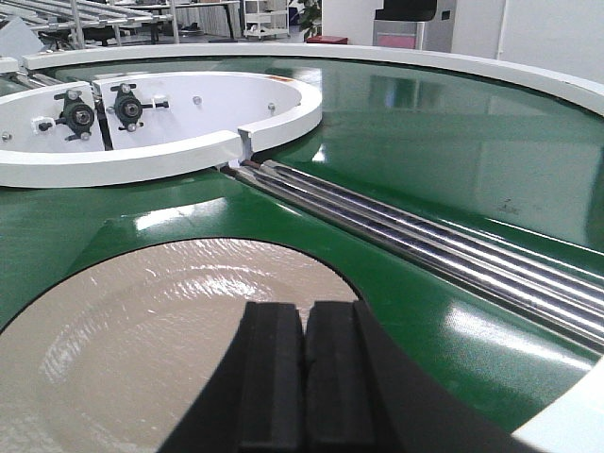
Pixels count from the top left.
### Please compute the straight-line distance between the disk at (160, 331) and pixel (503, 45). Answer in centimetres. No need to be exact. Write numbers in words.
Three hundred fourteen centimetres.

### Depth reading at the disk at (160, 331)? Answer in centimetres. No need to be exact. Write numbers in words.
Thirty centimetres.

### Measure pixel (502, 403) to pixel (84, 103), straight line. Answer in centimetres. No need to be exact. Write numbers in words.
Ninety-six centimetres.

### In the actual world, pixel (192, 165) is how far from pixel (417, 169)? Answer in centimetres. No need to be exact. Write numbers in words.
Thirty centimetres.

### In this photo, does pixel (513, 42) lie less than 600 centimetres from the point the shot was taken from?
Yep.

### Is pixel (502, 403) more than 40 centimetres from where the picture was taken?
Nope.

### Which of these is closer to the viewer: pixel (101, 419) or pixel (192, 165)?
Pixel (101, 419).

### Pixel (503, 45) vs pixel (417, 169), which is nearer the lens?
Pixel (417, 169).

